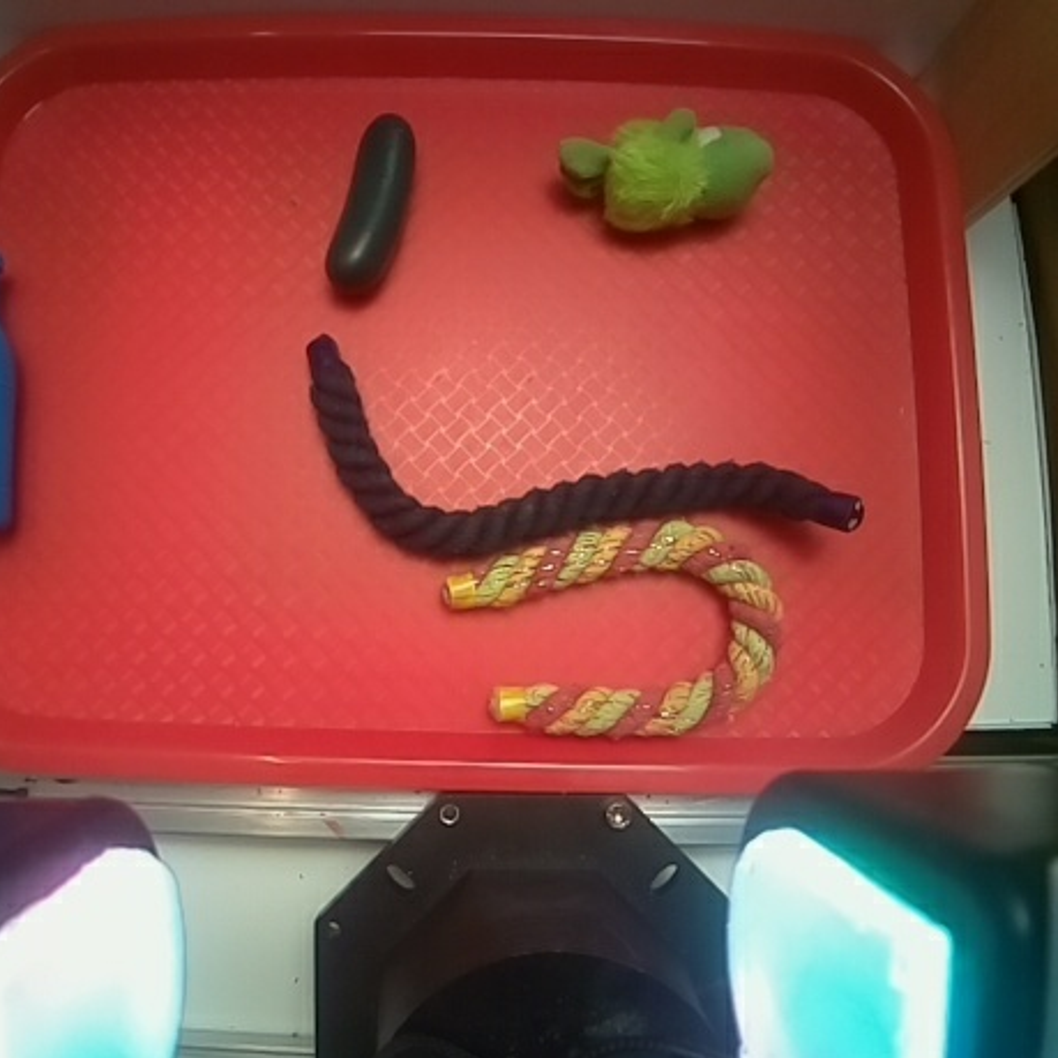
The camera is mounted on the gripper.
> Measure the width of the plastic pickle from the image.
2.5 cm
> how long the plastic pickle in real life
7.4 cm
> Along the viewing direction, how far away is the red tray?
27.5 cm
